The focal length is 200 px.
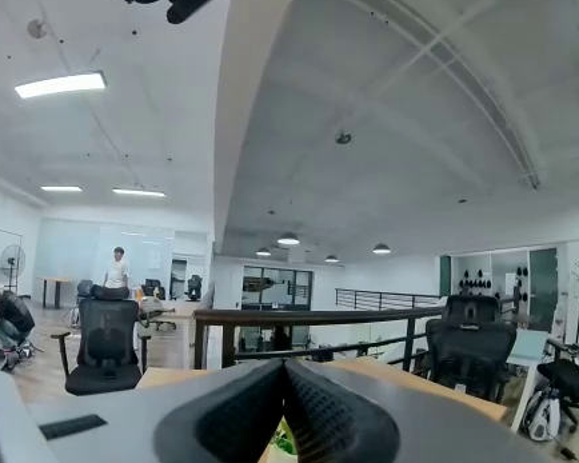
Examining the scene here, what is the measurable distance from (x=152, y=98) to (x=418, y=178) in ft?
16.038

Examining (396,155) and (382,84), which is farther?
(396,155)

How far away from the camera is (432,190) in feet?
13.652

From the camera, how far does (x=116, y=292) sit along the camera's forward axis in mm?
1425

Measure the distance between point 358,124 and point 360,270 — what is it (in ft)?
16.992

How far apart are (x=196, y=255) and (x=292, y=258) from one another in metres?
2.984

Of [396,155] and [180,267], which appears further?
[180,267]

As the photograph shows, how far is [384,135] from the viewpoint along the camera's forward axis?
292.1 centimetres

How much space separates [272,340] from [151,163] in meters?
6.706

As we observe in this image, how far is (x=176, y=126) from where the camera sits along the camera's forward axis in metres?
2.961

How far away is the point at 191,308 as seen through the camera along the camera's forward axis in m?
2.013

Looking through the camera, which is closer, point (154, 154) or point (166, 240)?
point (154, 154)

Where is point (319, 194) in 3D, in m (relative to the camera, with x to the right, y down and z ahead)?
(0.723, -0.914, 4.884)

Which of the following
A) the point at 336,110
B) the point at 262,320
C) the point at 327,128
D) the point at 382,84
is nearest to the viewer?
the point at 262,320

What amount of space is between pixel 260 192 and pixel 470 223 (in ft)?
18.537

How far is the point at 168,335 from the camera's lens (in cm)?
328.0

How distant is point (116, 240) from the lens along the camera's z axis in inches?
155.47

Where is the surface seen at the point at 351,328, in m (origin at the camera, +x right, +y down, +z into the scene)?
(2.497, 3.818, 7.205)

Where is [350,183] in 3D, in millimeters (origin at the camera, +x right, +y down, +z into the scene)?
(1318, -1069, 4328)

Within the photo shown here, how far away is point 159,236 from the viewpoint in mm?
4423

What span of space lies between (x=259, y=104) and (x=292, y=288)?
5700 mm

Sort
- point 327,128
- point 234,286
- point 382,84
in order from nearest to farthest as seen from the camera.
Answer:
point 382,84
point 327,128
point 234,286

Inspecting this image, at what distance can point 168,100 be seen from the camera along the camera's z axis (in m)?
2.449
